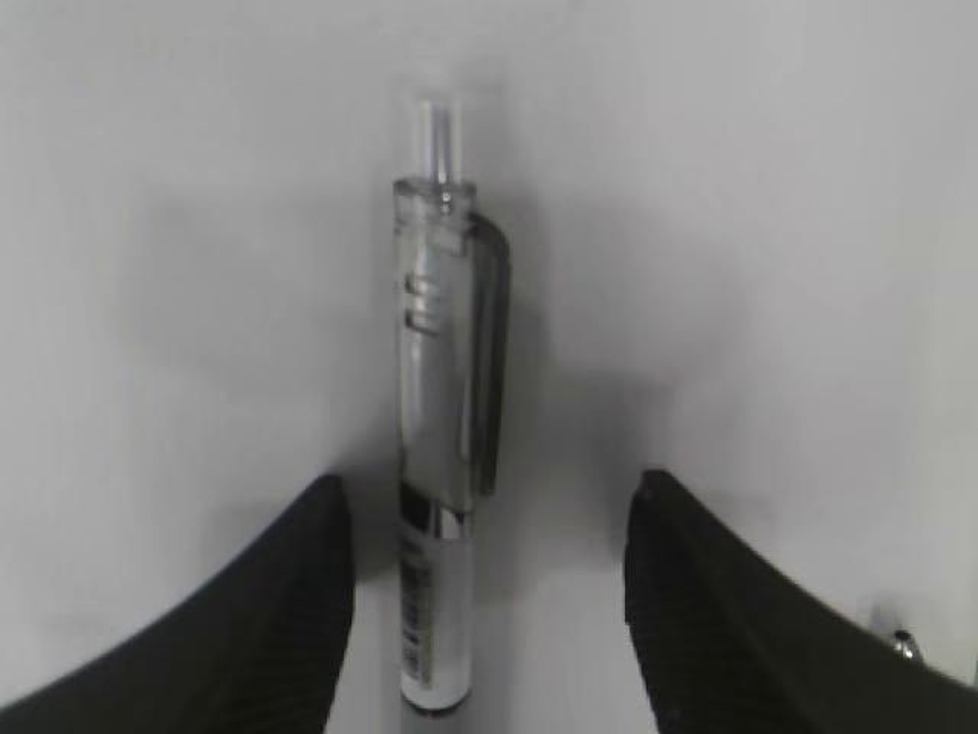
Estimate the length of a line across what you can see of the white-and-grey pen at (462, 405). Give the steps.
Physical size ≈ 1.5 cm
Opposite edges: (401, 407), (501, 405)
Apparent size = √((501 − 401)² + (407 − 405)²) = 100 px
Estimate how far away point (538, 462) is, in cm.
11.9
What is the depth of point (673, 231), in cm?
10.7
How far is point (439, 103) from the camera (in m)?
0.099
